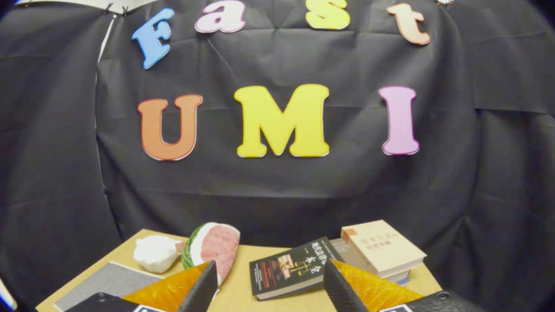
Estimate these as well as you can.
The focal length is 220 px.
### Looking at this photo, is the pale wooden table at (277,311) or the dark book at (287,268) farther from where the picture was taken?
The dark book.

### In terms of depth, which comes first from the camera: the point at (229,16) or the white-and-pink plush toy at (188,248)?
The white-and-pink plush toy at (188,248).

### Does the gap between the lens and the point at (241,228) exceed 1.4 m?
No.

